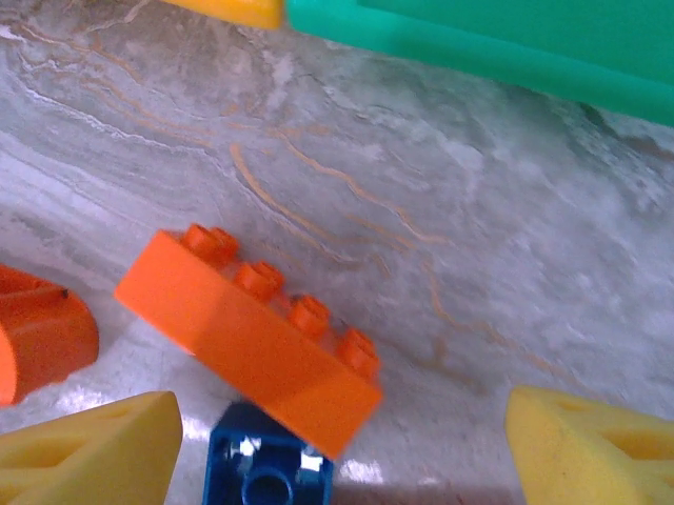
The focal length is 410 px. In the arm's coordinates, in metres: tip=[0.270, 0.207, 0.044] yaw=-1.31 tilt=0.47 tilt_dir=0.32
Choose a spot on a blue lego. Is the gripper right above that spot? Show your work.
Blue lego: pixel (260, 465)
Going straight down, the gripper lands at: (343, 407)
Offset right in the picture ~ -0.022 m
Offset up in the picture ~ -0.019 m
Picture right, in the arm's axes = (cos(yaw), sin(yaw)) = (cos(-1.31), sin(-1.31)) = (0.258, -0.966)
Picture up, in the arm's axes = (-sin(yaw), cos(yaw)) = (0.966, 0.258)
Move = offset right * picture right + offset up * picture up = -0.022 * (0.258, -0.966) + (-0.019) * (0.966, 0.258) = (-0.024, 0.016) m
Target = tip + move = (0.270, 0.207) + (-0.024, 0.016) = (0.246, 0.223) m
Distance to move = sqrt((-0.024)**2 + 0.016**2) = 0.029 m
Lined up (within 0.02 m)? 0.029 >= 0.02, so no
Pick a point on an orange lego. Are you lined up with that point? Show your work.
Orange lego: pixel (223, 307)
Going straight down, the gripper lands at: (343, 407)
Offset right in the picture ~ -0.027 m
Offset up in the picture ~ 0.024 m
Picture right, in the arm's axes = (cos(yaw), sin(yaw)) = (cos(-1.31), sin(-1.31)) = (0.258, -0.966)
Picture up, in the arm's axes = (-sin(yaw), cos(yaw)) = (0.966, 0.258)
Move = offset right * picture right + offset up * picture up = -0.027 * (0.258, -0.966) + 0.024 * (0.966, 0.258) = (0.016, 0.032) m
Target = tip + move = (0.270, 0.207) + (0.016, 0.032) = (0.286, 0.239) m
Distance to move = sqrt(0.016**2 + 0.032**2) = 0.036 m
Lined up (within 0.02 m)? 0.036 >= 0.02, so no
